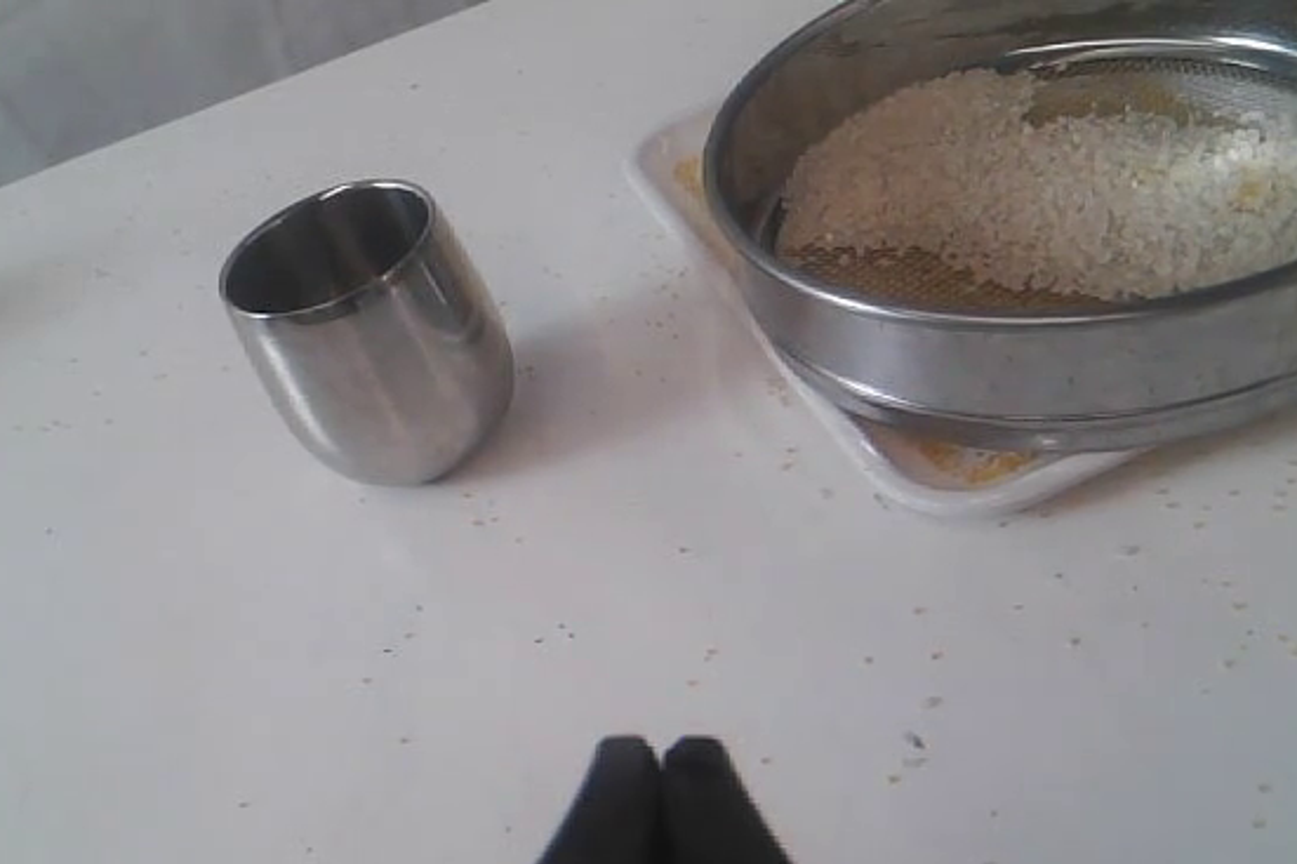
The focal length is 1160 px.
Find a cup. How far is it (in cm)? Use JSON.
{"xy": [363, 330], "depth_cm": 32.0}
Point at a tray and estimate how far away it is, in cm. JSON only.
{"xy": [930, 469], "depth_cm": 31.9}
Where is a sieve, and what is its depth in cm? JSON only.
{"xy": [1025, 356], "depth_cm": 26.7}
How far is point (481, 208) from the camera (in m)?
0.486
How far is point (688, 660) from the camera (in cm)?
29.5
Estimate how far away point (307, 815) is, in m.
0.294
